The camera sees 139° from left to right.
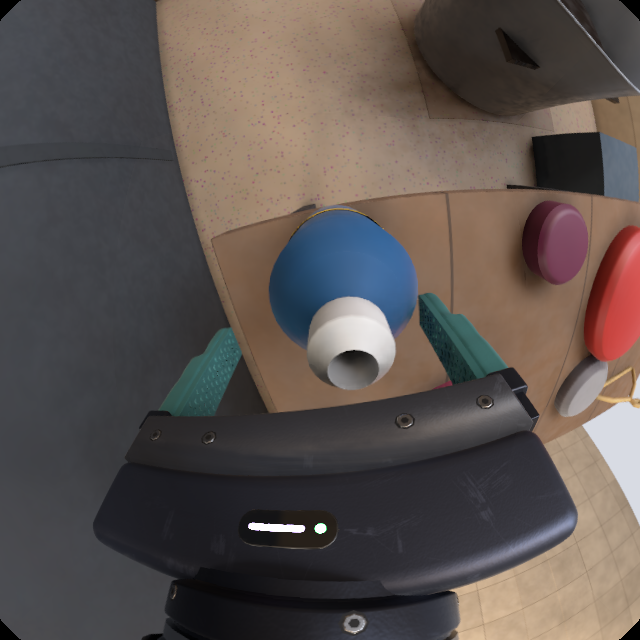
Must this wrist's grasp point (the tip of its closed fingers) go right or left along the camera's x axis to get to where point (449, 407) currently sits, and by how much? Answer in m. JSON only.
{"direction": "right", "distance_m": 0.028}

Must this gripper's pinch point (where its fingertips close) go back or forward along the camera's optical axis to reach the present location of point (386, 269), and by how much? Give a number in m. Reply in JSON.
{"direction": "back", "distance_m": 0.046}

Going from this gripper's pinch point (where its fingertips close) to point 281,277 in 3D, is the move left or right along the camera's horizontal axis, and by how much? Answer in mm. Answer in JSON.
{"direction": "left", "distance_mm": 20}

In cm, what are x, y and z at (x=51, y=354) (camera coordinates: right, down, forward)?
(-54.1, 6.9, 33.1)

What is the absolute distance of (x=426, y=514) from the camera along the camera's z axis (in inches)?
1.35

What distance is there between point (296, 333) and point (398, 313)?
47 millimetres

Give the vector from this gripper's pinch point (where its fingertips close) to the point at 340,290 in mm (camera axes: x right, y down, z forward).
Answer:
(5, -14, -55)

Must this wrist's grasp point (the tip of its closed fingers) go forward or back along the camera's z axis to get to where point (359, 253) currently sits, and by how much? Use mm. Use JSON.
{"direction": "back", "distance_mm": 48}

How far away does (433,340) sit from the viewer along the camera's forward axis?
124 millimetres

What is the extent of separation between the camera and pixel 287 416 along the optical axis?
65 millimetres

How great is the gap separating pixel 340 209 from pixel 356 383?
0.129 m

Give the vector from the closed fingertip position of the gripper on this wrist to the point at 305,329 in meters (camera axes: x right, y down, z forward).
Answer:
(-0.009, 0.000, -0.043)

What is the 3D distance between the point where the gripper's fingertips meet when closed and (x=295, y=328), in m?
0.036

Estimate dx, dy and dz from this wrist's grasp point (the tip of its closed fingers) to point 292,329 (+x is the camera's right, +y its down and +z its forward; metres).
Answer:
(-0.016, 0.001, -0.030)

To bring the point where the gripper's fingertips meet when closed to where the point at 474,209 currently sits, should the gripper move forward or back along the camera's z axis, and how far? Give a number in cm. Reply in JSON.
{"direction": "forward", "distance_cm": 7.5}

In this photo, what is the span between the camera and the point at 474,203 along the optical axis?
0.225 m

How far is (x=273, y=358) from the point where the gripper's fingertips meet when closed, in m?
0.186

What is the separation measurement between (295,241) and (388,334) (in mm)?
63

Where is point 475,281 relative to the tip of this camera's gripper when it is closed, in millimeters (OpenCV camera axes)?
(176, -48, 113)

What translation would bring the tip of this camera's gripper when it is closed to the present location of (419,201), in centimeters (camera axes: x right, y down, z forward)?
(9.5, -12.0, 7.7)
